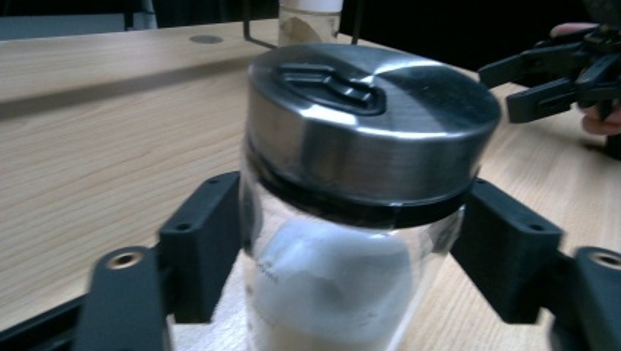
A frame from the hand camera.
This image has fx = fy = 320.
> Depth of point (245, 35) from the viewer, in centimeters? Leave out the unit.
37.0
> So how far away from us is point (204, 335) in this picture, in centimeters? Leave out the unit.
9.6
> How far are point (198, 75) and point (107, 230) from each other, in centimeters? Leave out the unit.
18.2
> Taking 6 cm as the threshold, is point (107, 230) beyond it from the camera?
yes
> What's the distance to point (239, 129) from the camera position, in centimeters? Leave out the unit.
20.1
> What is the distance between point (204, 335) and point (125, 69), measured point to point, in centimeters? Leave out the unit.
25.3
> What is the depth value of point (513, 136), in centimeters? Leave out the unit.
23.7
